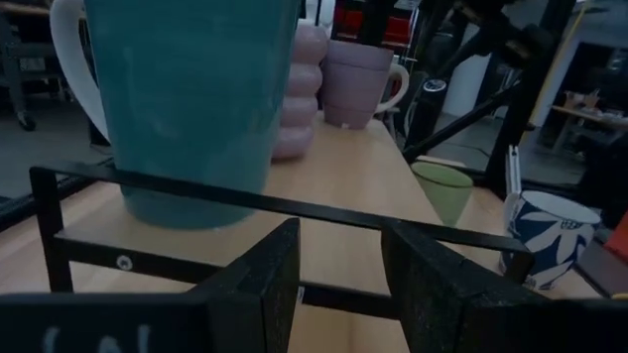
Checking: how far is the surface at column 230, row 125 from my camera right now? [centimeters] 15.1cm.
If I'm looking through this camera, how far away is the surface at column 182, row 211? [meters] 0.158m.
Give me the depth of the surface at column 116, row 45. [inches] 5.0in.
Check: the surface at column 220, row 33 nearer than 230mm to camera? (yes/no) Yes.
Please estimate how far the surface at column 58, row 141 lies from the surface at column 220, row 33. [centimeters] 359.8cm.
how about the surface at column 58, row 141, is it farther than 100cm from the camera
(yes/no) Yes.
